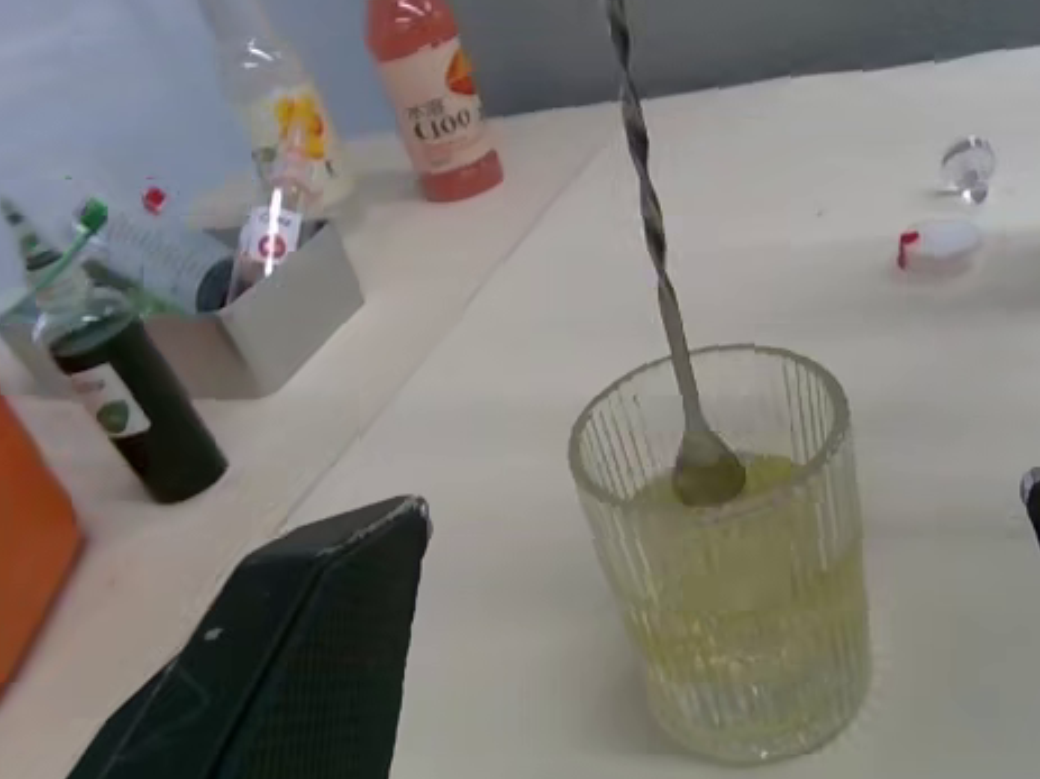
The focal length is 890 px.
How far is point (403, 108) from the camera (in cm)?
61.3
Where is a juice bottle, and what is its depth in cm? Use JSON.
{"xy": [425, 66], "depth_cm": 60.0}
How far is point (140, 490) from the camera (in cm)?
42.2
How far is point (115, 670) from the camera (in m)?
0.327
